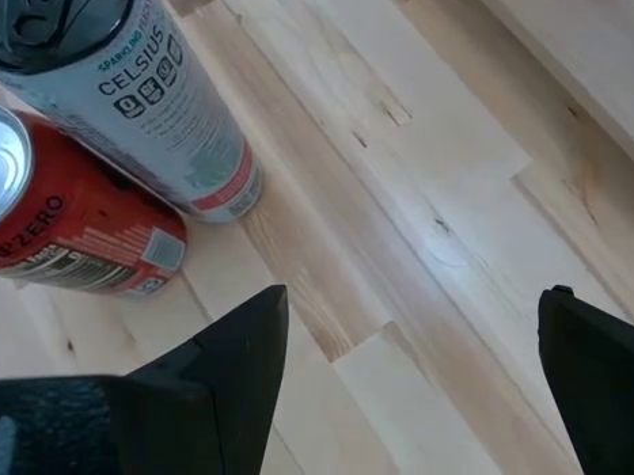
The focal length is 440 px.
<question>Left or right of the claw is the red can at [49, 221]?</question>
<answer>Left</answer>
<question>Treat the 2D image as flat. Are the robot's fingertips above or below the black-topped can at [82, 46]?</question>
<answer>Below</answer>
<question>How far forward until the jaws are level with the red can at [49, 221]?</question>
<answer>57 millimeters</answer>
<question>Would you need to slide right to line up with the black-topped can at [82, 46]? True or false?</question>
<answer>False</answer>
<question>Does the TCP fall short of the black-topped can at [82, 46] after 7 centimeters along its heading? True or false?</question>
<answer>False</answer>
